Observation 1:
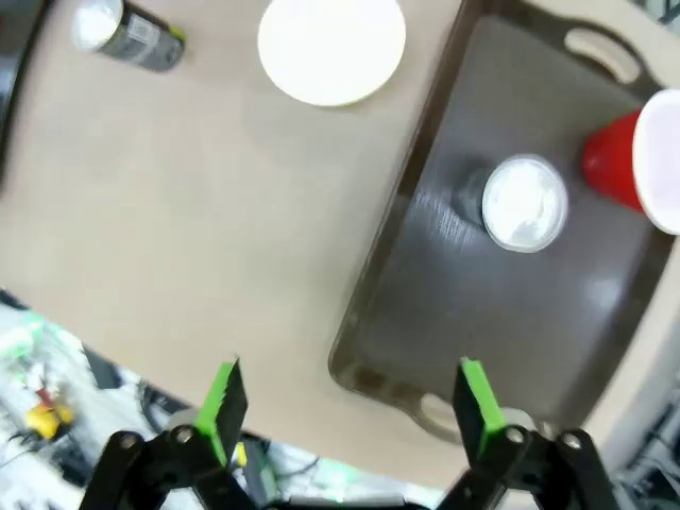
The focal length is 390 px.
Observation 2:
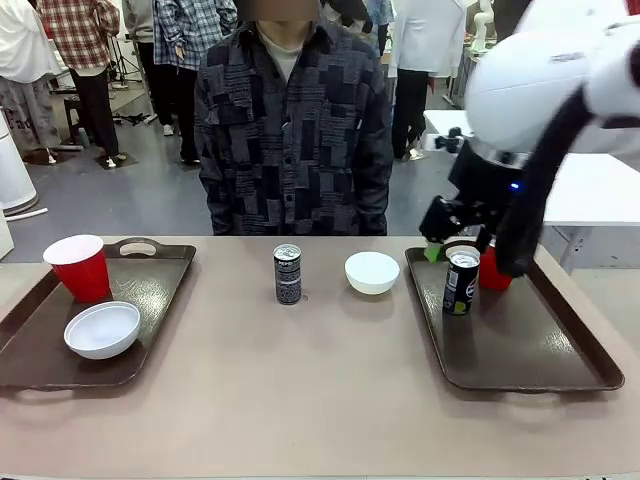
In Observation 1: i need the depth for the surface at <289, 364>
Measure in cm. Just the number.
38.0

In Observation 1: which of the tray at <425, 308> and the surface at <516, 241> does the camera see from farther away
tray at <425, 308>

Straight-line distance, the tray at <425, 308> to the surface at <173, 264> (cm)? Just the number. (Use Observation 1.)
25.4

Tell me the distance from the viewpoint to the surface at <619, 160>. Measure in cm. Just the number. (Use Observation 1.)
22.0

